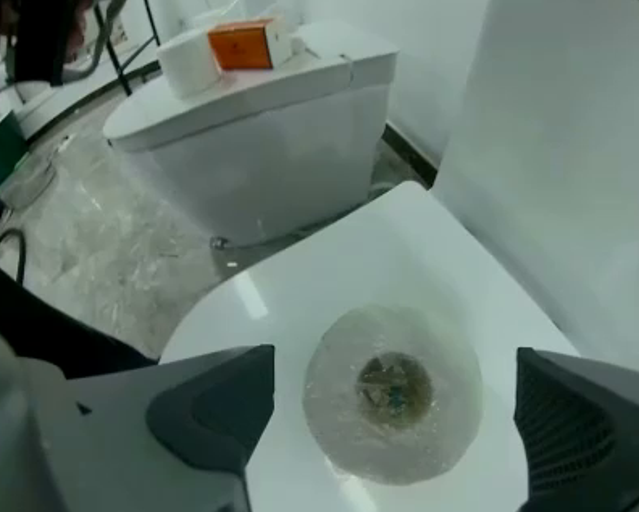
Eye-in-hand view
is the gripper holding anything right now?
no, its jaws are open and there's nothing gripped between them.
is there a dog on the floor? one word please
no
Which sits closer to the camera, the spot at <412, 5> or the spot near <359, 260>, in this frame? Return JSON.
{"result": "spot near <359, 260>"}
Tell me which of the spot at <336, 318> and the spot at <407, 57> sits nearer to the lens. Return JSON.
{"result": "spot at <336, 318>"}
Which sits further from the lens, the spot at <434, 134> or the spot at <534, 323>? Return JSON.
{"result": "spot at <434, 134>"}
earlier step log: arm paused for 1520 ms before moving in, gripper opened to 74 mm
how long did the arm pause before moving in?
it paused for 1520 ms.
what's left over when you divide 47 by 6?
a remainder of 5
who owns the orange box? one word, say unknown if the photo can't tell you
unknown
